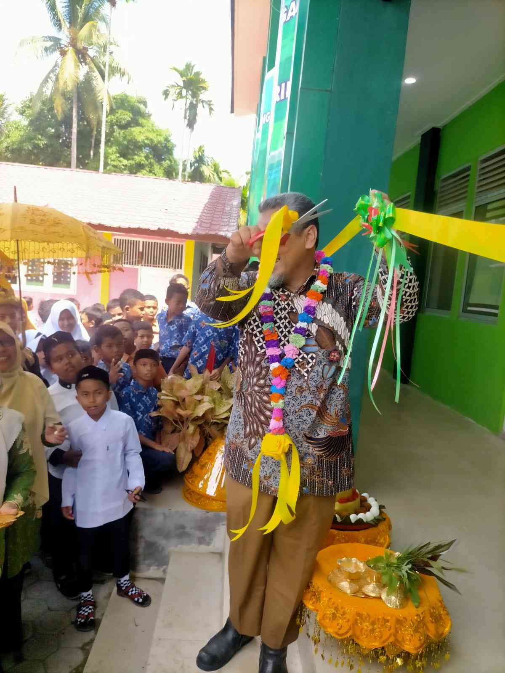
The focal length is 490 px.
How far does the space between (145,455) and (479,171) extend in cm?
451

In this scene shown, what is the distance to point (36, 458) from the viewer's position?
2260mm

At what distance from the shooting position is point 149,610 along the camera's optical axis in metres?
2.51

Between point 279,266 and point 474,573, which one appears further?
point 474,573

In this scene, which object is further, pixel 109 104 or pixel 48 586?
pixel 109 104

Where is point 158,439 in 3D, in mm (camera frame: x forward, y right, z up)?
(3225, -624, -682)

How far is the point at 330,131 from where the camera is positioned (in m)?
2.63

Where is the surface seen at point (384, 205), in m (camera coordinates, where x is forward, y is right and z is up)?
(1.42, 0.38, 0.38)

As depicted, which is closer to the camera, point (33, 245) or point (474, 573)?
point (474, 573)

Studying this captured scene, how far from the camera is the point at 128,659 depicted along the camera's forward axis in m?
2.23

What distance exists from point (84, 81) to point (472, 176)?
25.5 metres

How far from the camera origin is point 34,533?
2154 millimetres

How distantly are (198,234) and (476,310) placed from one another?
485cm

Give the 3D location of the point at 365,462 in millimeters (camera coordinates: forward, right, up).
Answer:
(3500, 810, -910)

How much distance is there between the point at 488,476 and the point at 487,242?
2.92 meters

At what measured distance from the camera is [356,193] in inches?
105

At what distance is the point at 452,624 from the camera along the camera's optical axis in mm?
1868

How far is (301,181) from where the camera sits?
2695mm

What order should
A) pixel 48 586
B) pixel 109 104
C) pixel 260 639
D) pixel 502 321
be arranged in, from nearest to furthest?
1. pixel 260 639
2. pixel 48 586
3. pixel 502 321
4. pixel 109 104

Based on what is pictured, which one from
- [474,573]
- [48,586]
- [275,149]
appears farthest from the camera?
[275,149]

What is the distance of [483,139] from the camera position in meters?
5.07

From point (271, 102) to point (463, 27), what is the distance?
1.67m

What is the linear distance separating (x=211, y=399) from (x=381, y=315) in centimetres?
190
